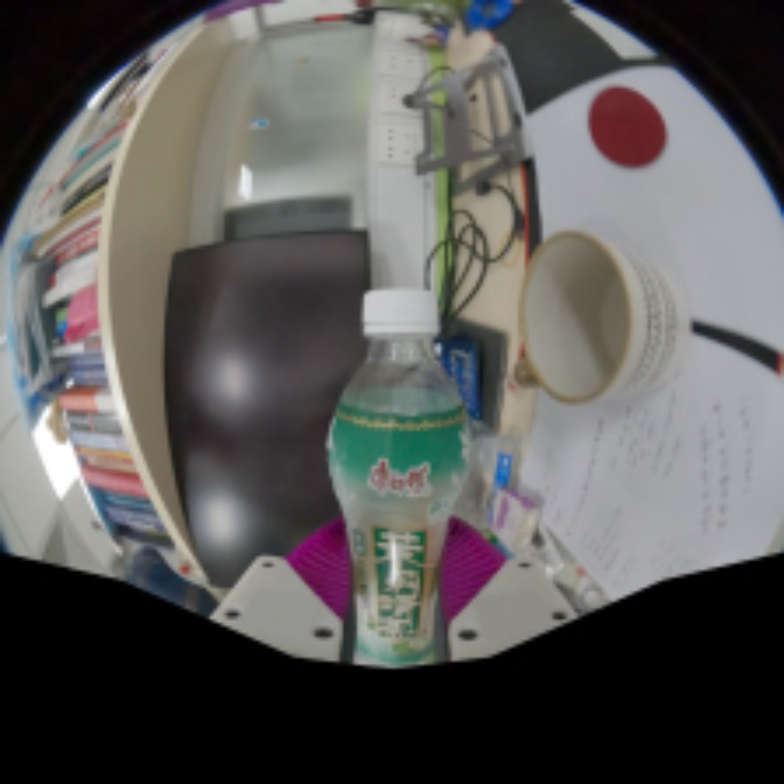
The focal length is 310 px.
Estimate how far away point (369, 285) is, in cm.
41.6
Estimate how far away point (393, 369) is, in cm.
10.4
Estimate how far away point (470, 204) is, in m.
0.394
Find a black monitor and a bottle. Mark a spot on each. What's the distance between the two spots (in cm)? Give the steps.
Black monitor: pixel (264, 337), depth: about 38.8 cm
Bottle: pixel (397, 442), depth: about 9.4 cm
Offset in the image plane: about 19.8 cm
Depth offset = 38.8 - 9.4 = 29.4 cm
Distance = sqrt(offset in the image plane^2 + depth offset^2) = sqrt(19.8^2 + 29.4^2) = 35.4 cm
